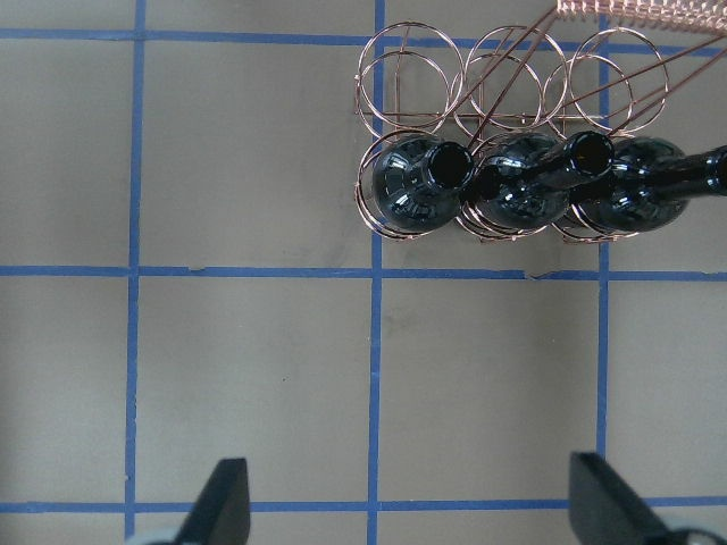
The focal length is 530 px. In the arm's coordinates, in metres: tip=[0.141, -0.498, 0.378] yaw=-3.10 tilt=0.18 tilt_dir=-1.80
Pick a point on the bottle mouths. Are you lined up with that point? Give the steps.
Bottle mouths: pixel (450, 168)
Going straight down, the gripper lands at: (362, 351)
Offset right in the picture ≈ 0.042 m
Offset up in the picture ≈ 0.120 m
Picture right, in the arm's axes = (cos(yaw), sin(yaw)) = (cos(-3.10), sin(-3.10)) = (-0.999, -0.042)
Picture up, in the arm's axes = (-sin(yaw), cos(yaw)) = (0.042, -0.999)
Move = offset right × picture right + offset up × picture up = 0.042 × (-0.999, -0.042) + 0.120 × (0.042, -0.999) = (-0.037, -0.122) m
New position = tip + move = (0.141, -0.498) + (-0.037, -0.122) = (0.104, -0.620) m
Length of the move = √((-0.037)² + (-0.122)²) = 0.127 m
Lined up (within 0.02 m)? 0.127 ≥ 0.02, so no
